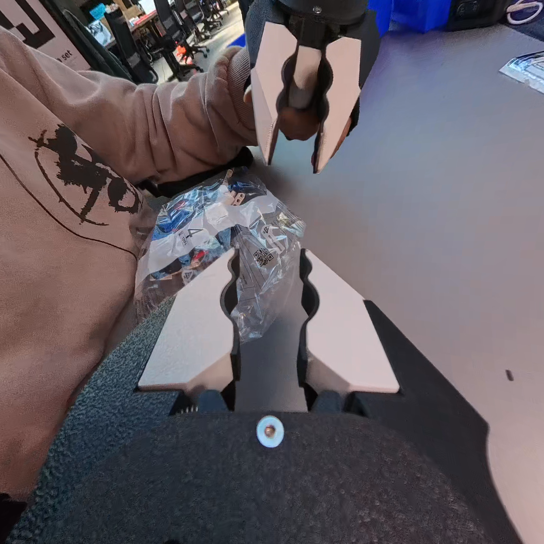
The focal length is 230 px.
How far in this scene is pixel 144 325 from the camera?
0.080 metres

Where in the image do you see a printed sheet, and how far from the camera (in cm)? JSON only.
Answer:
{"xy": [527, 70], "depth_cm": 26.9}

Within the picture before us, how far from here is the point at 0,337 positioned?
0.201 m

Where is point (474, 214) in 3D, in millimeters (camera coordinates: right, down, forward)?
(181, -51, 204)

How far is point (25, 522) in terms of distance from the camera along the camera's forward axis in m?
0.041

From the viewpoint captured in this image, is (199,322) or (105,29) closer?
(199,322)

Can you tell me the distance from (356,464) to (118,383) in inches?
2.43

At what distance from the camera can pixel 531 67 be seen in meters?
0.267

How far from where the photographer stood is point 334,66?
0.514ft

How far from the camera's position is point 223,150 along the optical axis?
0.316 meters

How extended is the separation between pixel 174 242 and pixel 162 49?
197.77 inches

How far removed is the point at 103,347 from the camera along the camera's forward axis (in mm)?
270

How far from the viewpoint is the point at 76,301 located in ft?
0.837

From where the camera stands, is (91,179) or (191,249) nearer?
(191,249)

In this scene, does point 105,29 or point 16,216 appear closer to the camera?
point 16,216

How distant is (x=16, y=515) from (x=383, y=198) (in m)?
0.469

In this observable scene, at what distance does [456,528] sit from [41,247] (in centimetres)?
34.3

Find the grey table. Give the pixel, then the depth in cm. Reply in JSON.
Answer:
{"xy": [427, 235], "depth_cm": 20.8}

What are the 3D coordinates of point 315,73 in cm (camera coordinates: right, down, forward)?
(3.5, -16.0, 18.4)
